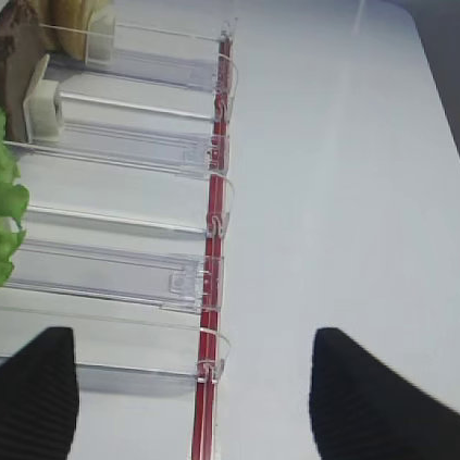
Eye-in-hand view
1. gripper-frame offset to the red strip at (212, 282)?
1.1 cm to the right / 7.9 cm down / 20.1 cm forward
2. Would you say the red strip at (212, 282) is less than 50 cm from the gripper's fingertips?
yes
